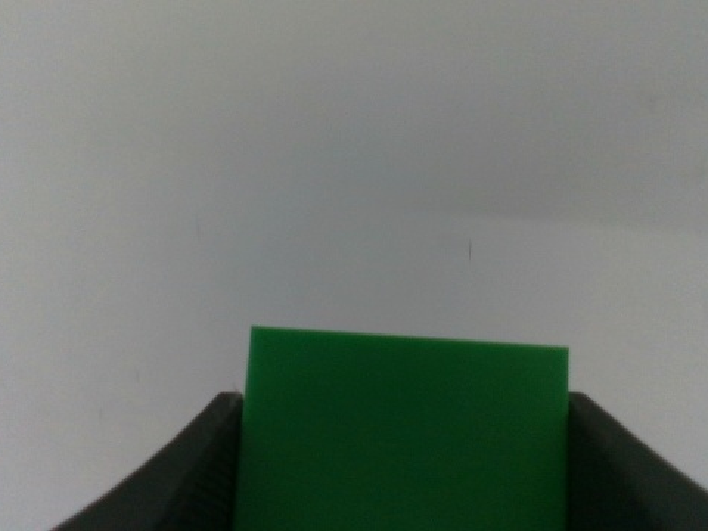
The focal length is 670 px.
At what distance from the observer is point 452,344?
0.355ft

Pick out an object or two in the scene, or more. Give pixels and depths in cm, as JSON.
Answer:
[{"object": "green cube", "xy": [404, 428], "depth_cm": 10.4}]

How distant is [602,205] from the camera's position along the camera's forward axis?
0.287 m

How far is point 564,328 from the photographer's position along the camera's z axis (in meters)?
0.278

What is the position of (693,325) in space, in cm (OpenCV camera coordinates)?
(14.2, 2.5, 27.9)

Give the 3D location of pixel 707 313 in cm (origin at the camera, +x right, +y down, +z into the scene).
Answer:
(14.8, 2.0, 28.0)

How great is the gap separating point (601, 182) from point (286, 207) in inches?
5.35

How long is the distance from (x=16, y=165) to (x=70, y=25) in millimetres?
66

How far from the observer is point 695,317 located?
0.916 feet

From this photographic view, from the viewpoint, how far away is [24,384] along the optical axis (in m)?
0.271

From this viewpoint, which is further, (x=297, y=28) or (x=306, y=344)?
(x=297, y=28)

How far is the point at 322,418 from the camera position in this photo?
105mm

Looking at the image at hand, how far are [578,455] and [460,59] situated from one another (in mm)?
230

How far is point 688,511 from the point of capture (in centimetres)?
7.9

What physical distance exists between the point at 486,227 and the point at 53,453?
0.651 feet

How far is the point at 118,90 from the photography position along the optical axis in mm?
291

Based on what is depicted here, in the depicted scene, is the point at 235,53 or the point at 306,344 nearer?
the point at 306,344
